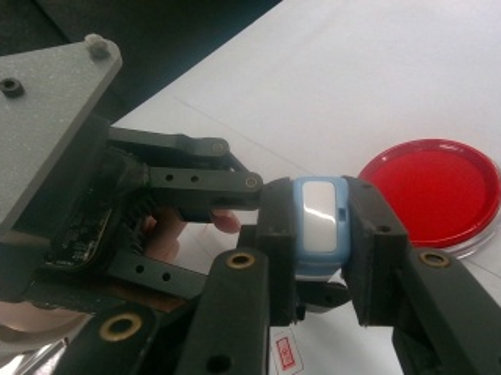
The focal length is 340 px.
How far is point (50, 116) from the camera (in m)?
0.08
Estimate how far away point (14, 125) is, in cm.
8.0
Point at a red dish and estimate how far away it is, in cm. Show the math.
Location: (432, 191)
Edges: (405, 142), (485, 243)
Apparent size = sqrt((485 - 405)**2 + (243 - 142)**2) = 129 px
True size ~ 7.4 cm
Depth = focal length * true size / apparent size = 340 * 7.4 / 129 = 19.5 cm
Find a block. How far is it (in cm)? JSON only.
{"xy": [318, 205], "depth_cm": 9.0}
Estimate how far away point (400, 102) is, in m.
0.26
